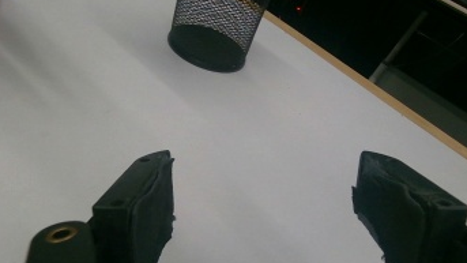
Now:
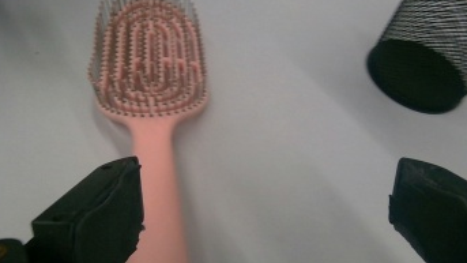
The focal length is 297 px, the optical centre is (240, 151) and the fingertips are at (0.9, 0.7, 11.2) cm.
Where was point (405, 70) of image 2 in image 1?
[196, 39]
